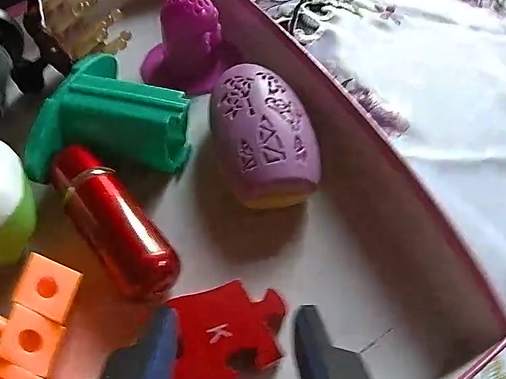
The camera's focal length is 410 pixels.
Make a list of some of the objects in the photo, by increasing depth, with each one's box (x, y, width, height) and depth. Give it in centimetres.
red metallic bottle: [51, 145, 130, 156]; 13.4 cm
magenta plastic toy: [210, 64, 111, 145]; 15.2 cm
green plastic toy: [23, 54, 167, 128]; 15.3 cm

